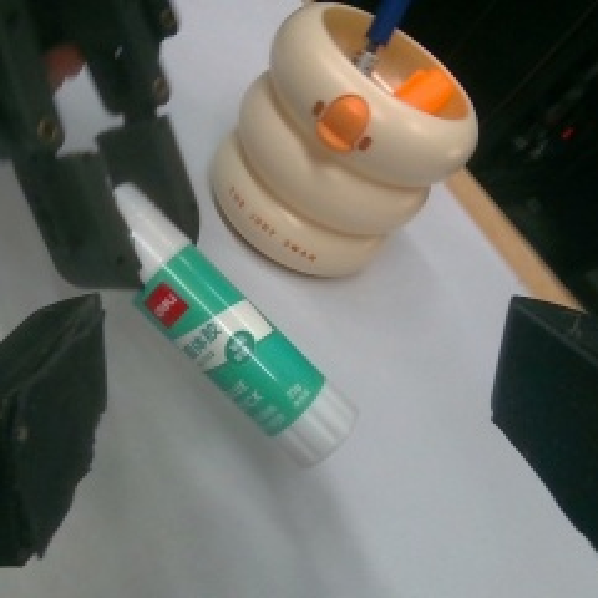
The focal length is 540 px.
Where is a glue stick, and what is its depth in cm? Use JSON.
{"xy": [190, 302], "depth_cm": 14.9}
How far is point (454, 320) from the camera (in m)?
0.317
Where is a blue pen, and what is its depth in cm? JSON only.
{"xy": [379, 36], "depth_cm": 25.3}
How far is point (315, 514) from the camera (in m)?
0.201
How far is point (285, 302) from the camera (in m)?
0.262
